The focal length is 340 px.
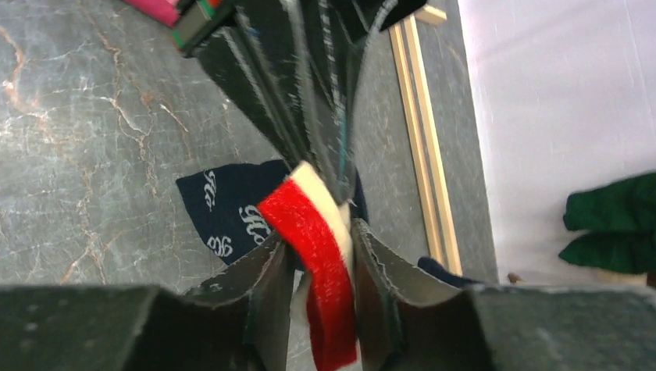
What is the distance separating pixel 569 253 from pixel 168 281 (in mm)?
536

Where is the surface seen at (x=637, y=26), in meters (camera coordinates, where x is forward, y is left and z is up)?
(0.491, -0.450, 0.230)

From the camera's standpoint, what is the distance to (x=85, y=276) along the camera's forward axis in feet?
0.850

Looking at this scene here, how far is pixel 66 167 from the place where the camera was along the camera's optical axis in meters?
0.264

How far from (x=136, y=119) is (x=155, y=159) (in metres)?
0.039

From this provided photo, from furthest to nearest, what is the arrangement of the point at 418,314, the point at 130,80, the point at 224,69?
the point at 130,80
the point at 224,69
the point at 418,314

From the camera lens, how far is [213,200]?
0.313 metres

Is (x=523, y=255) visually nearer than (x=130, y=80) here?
No

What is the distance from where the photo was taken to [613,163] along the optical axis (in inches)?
19.94

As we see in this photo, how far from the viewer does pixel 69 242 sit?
10.11 inches

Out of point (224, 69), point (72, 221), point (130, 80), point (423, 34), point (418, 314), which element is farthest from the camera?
point (423, 34)

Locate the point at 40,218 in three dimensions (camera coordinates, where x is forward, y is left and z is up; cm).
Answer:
(24.9, 21.5, -2.4)

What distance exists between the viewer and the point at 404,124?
51.8 centimetres

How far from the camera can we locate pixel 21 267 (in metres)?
0.239

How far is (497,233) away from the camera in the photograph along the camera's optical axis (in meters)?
0.625

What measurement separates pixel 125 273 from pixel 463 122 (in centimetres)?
57.5

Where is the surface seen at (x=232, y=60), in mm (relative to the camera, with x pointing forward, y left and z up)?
(127, 36, 47)

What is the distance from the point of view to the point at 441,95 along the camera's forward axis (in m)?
0.593

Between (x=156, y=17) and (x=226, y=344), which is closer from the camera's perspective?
(x=226, y=344)

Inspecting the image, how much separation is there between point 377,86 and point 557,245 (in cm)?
39.8

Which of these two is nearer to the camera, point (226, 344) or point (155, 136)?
point (226, 344)

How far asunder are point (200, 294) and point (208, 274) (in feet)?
0.872

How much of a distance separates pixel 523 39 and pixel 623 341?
28.62 inches
